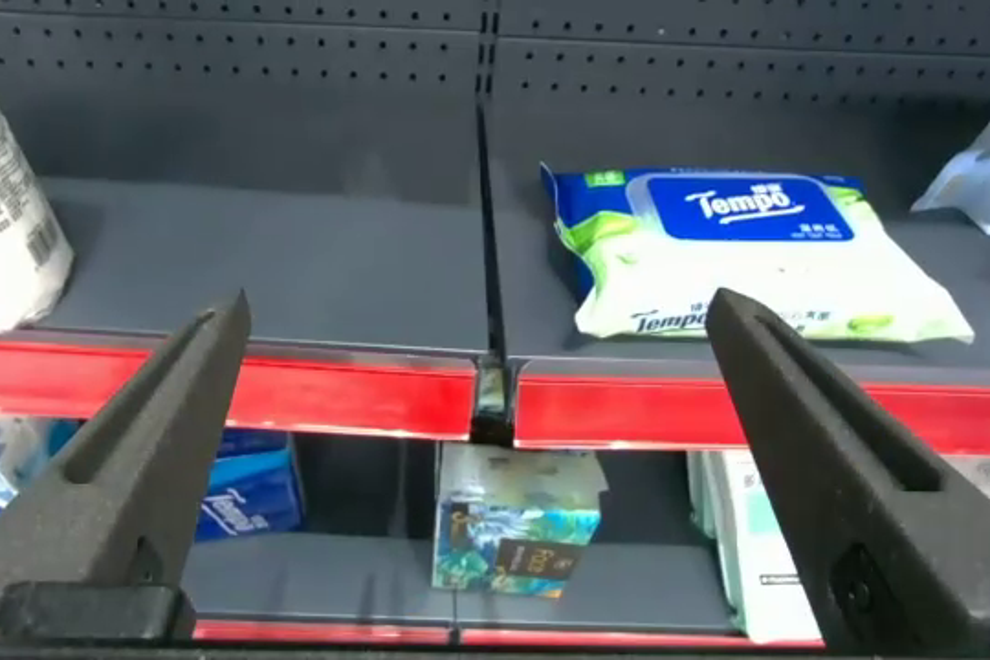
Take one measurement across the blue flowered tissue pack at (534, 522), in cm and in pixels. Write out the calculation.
Actual span ~ 12.7 cm
Opposite edges: (436, 515), (597, 527)
Span in pixels = sqrt((597 - 436)**2 + (527 - 515)**2) = 161 px
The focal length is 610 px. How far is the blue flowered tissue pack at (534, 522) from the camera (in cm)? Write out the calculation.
Depth = focal length * actual span / span in pixels = 610 * 12.7 / 161 = 48.1 cm
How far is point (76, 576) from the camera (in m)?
0.066
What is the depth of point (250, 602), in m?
0.595
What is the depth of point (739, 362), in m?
0.116
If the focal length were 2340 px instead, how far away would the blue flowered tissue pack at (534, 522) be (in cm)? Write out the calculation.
Depth = focal length * actual span / span in pixels = 2340 * 12.7 / 161 = 184.6 cm
